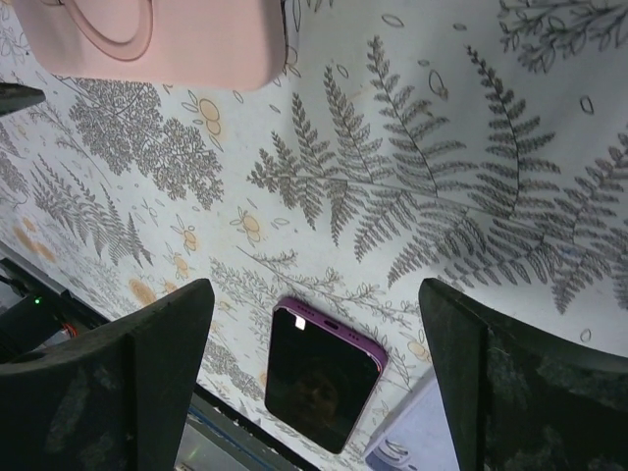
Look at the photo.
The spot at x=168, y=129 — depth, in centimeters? Approx. 19.3 cm
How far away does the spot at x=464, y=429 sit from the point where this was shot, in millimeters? Approx. 105 mm
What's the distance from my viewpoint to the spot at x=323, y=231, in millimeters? Approx. 177 mm
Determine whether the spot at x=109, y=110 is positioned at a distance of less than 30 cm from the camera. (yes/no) Yes
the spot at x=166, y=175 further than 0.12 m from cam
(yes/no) Yes
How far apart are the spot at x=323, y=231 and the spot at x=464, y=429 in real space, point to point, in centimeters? Approx. 9.9 cm
